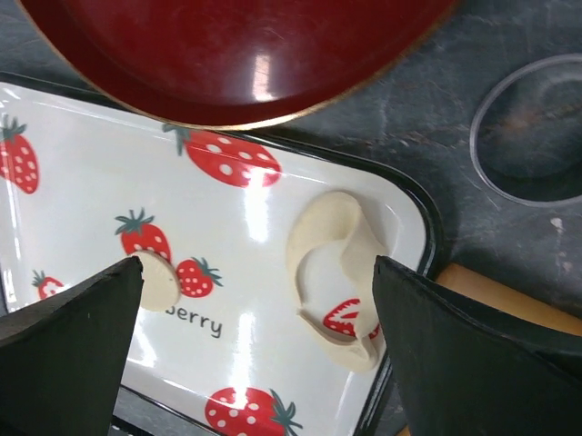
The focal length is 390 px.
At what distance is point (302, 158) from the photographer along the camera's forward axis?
0.735 feet

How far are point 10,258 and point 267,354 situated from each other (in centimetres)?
26.2

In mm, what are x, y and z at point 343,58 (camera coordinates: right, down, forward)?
(27, -83, 206)

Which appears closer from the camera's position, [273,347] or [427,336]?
[427,336]

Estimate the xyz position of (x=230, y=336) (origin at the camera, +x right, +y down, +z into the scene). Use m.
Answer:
(-0.048, 0.093, 0.304)

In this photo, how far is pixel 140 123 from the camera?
0.835 ft

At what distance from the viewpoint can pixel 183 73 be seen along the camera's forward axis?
23.5 cm

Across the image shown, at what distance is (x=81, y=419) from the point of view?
94 mm

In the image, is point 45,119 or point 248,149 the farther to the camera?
point 45,119

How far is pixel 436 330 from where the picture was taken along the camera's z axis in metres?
0.098

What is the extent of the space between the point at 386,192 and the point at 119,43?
7.42 inches

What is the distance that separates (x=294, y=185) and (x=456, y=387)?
6.53 inches

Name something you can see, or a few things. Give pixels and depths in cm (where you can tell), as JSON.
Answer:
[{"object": "metal ring", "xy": [484, 159]}, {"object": "leftover dough", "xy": [328, 213], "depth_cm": 23.3}]

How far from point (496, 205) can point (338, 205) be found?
0.266ft

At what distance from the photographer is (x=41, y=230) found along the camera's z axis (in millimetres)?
330

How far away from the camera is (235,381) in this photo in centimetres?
32.1

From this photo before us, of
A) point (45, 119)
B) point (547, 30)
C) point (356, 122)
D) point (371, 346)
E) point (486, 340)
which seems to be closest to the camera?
point (486, 340)

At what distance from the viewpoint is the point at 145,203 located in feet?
0.927
